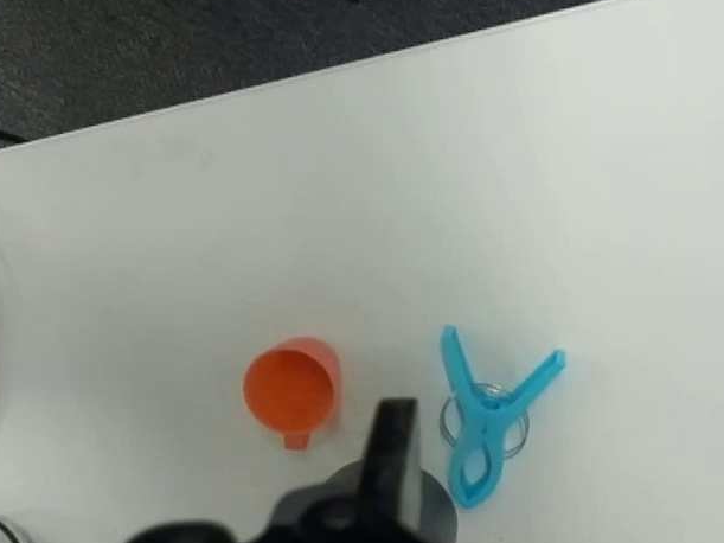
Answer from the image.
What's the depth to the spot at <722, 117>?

Approximately 0.483 metres.

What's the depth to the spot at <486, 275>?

Approximately 0.539 metres.

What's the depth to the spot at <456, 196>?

Approximately 0.530 metres.

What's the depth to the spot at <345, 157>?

Approximately 0.540 metres.

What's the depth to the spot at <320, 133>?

Approximately 0.539 metres.

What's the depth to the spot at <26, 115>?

Approximately 1.449 metres.

